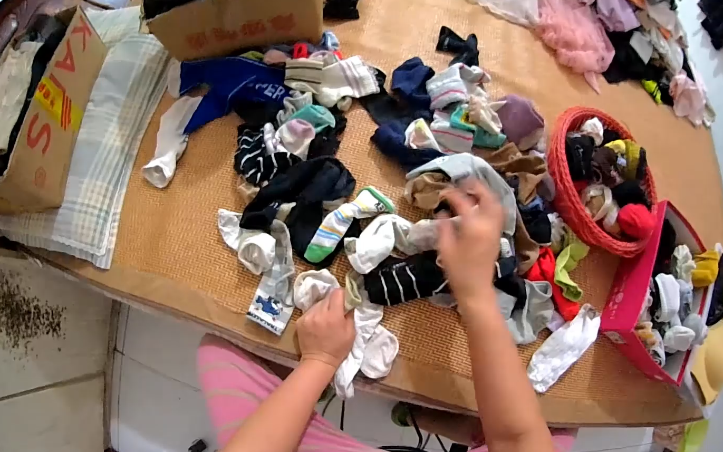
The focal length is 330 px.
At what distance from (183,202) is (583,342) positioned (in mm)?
725

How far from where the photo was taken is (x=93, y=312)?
70.7 cm

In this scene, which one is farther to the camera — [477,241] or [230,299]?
[230,299]

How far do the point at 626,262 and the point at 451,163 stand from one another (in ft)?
1.471

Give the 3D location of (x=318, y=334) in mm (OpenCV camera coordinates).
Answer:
(-60, 152, 436)

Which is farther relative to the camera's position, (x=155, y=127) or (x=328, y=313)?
(x=155, y=127)

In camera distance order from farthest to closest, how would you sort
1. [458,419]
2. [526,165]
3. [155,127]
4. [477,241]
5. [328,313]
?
[458,419] > [155,127] > [526,165] > [328,313] > [477,241]

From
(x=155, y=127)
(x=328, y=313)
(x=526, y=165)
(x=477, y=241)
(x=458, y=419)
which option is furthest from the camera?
(x=458, y=419)

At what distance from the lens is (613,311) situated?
0.450 meters

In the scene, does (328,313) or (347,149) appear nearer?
(328,313)

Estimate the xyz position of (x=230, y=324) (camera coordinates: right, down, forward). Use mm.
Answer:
(-203, 149, 458)

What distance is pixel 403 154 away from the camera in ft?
1.697

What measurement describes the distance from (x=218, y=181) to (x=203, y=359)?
309 mm

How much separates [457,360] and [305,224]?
12.62 inches

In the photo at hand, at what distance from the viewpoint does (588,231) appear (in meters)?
0.433

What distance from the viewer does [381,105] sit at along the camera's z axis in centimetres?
57.2

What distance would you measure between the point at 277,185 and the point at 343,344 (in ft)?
0.853

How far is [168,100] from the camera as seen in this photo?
1.902ft

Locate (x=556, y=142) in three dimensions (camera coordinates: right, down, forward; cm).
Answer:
(33.1, -14.9, 47.0)

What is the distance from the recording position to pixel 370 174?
1.771 feet

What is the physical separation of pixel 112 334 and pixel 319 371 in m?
0.933

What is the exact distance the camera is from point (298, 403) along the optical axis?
0.353 metres

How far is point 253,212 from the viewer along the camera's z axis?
484 millimetres
